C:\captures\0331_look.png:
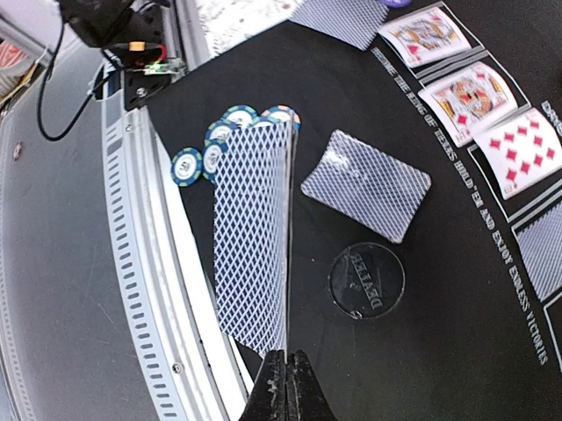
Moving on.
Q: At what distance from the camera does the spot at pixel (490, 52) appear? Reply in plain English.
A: Relative to the camera, the spot at pixel (490, 52) sits at a depth of 0.23 meters.
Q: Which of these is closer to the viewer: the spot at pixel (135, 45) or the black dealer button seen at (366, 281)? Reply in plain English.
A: Looking at the spot at pixel (135, 45) and the black dealer button seen at (366, 281), the camera sits closer to the black dealer button seen at (366, 281).
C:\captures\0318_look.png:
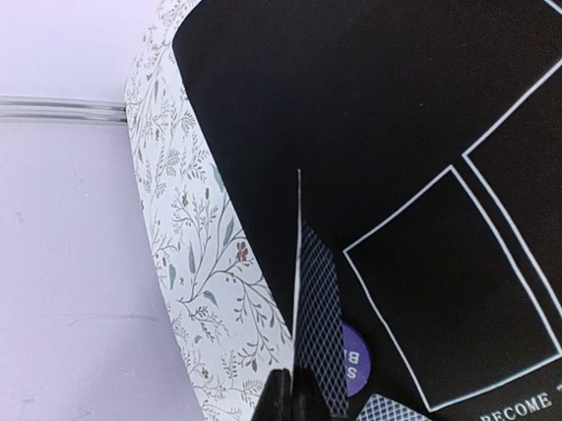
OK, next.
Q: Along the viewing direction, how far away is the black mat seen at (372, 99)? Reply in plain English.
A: The camera sees the black mat seen at (372, 99) at a depth of 0.16 meters.
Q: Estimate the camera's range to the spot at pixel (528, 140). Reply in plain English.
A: The z-distance from the camera to the spot at pixel (528, 140) is 0.10 meters.
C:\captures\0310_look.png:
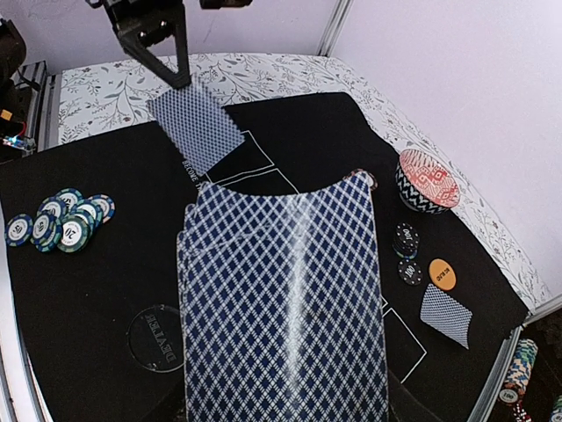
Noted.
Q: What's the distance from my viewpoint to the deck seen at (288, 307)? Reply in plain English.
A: Seen from the camera, the deck seen at (288, 307) lies at a depth of 0.07 meters.
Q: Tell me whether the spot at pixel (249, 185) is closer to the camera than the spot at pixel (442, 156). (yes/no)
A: Yes.
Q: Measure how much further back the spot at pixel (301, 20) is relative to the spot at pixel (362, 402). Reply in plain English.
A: With the spot at pixel (362, 402) set to zero depth, the spot at pixel (301, 20) sits at 0.62 meters.
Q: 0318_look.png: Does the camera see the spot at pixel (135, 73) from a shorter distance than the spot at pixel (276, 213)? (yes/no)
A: No.
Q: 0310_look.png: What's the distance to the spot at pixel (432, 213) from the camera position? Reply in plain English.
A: In camera coordinates, the spot at pixel (432, 213) has a depth of 0.44 meters.
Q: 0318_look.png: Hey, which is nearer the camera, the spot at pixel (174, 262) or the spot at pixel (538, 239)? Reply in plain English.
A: Between the spot at pixel (174, 262) and the spot at pixel (538, 239), the one that comes first in depth is the spot at pixel (538, 239).
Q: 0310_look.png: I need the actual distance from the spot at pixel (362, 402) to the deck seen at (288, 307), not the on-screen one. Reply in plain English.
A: The distance of the spot at pixel (362, 402) from the deck seen at (288, 307) is about 0.03 meters.
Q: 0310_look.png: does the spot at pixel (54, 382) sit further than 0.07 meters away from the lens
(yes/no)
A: Yes.
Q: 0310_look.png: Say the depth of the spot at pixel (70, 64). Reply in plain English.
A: The z-distance from the camera to the spot at pixel (70, 64) is 0.47 meters.
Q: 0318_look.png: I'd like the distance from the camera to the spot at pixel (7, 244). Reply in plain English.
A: Along the camera's viewing axis, the spot at pixel (7, 244) is 0.35 meters out.
